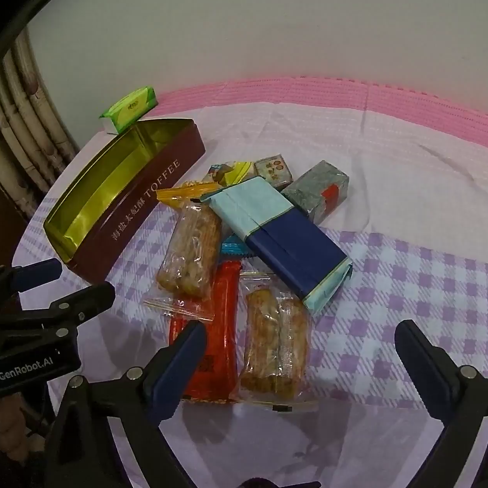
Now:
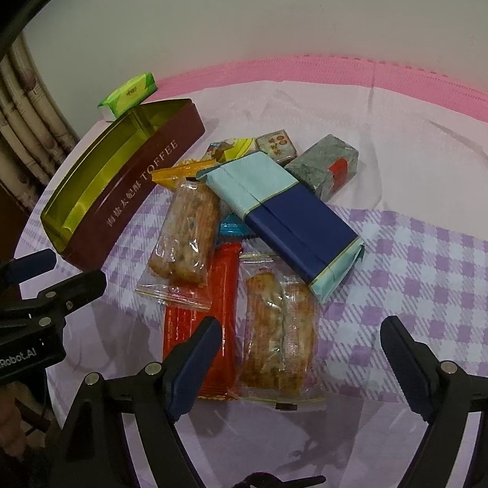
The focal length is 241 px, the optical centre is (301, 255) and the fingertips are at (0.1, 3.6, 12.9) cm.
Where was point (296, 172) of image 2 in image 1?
[291, 196]
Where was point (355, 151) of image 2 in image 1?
[346, 177]
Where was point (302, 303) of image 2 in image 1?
[296, 316]
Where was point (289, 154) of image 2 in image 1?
[285, 179]
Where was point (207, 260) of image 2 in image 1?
[210, 277]
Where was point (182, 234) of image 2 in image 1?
[187, 252]
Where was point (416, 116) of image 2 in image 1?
[406, 139]
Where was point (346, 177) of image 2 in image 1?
[337, 201]
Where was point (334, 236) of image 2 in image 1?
[325, 257]
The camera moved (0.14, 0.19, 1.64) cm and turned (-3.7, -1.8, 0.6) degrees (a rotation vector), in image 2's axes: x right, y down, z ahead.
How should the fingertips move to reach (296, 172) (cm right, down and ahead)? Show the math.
In image 1: (291, 196)
Lens distortion: small
Corrected for the turn = (291, 196) rotated by (3.7, 1.8, -0.6) degrees = (298, 179)
Disparity in y = 179 − 172 = 7 px, too small to triangulate
Depth ≈ 16.1 cm
Right of the camera ≈ -0.4 cm
Down from the camera ≈ -5.8 cm
Offset = (right, down, depth) − fingertips = (-0.4, -5.8, 16.1) − (0.1, 3.6, 12.9) = (-0.5, -9.4, 3.2) cm
If I closed now, would that point be between the fingertips? no
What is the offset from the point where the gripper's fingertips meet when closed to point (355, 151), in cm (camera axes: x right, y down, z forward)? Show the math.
In image 1: (346, 177)
Lens distortion: too large to triangulate
Depth ≈ 16.8 cm
Right of the camera ≈ 4.1 cm
Down from the camera ≈ -7.9 cm
Offset = (right, down, depth) − fingertips = (4.1, -7.9, 16.8) − (0.1, 3.6, 12.9) = (4.0, -11.5, 3.9) cm
If I closed now, would that point be between the fingertips? no
